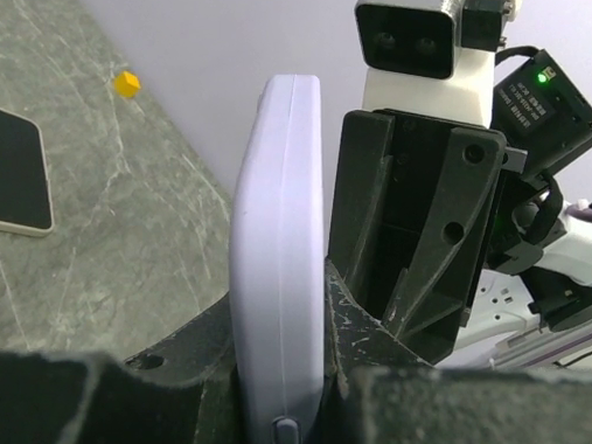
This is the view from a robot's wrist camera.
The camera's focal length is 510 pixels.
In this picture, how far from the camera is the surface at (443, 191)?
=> 19.9 centimeters
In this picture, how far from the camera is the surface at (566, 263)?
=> 43.7 centimeters
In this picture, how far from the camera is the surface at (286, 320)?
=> 7.3 centimeters
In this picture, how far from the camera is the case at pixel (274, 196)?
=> 7.8 centimeters
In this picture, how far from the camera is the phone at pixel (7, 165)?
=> 51.6 centimeters
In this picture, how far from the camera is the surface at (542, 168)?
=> 27.4 centimeters
